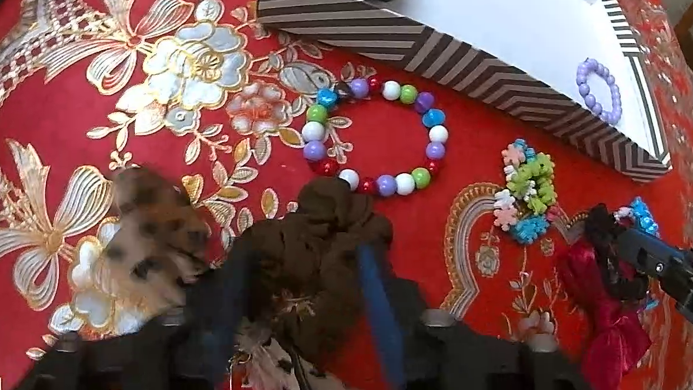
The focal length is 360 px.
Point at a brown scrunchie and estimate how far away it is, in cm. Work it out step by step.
Location: (306, 290)
Edges: (267, 321), (359, 193)
Apparent size = sqrt((359 - 267)^2 + (321 - 193)^2) = 158 px
Real size: about 6.1 cm
Distance = focal length * real size / apparent size = 360 * 6.1 / 158 = 13.9 cm
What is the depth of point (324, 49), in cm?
18.2
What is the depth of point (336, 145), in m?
0.165
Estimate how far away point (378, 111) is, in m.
0.175
